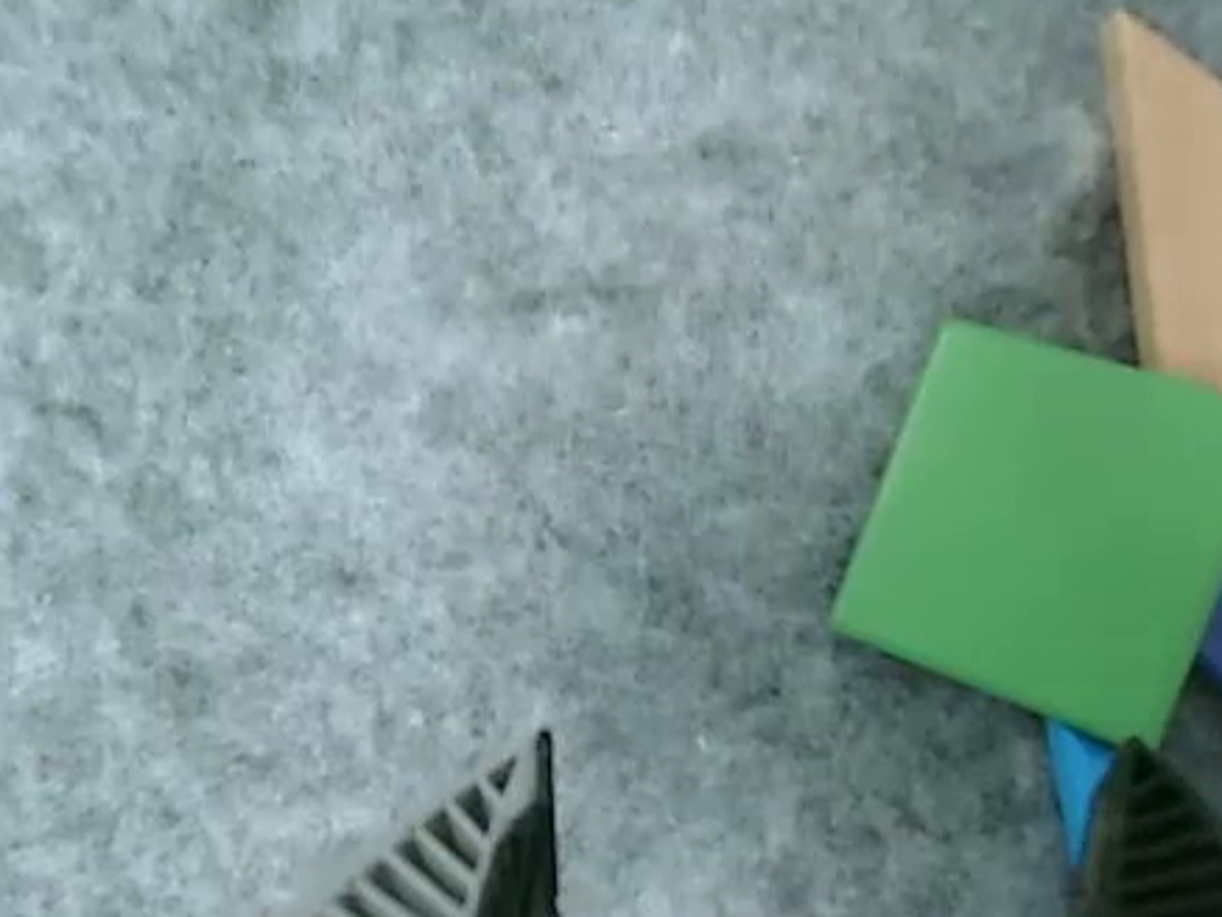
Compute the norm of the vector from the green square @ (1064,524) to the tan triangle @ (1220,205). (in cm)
3.7 cm or so.
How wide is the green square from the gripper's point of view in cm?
Roughly 3.4 cm.
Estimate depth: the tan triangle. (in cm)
The camera is 13.0 cm from the tan triangle.
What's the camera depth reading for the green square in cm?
About 12.5 cm.
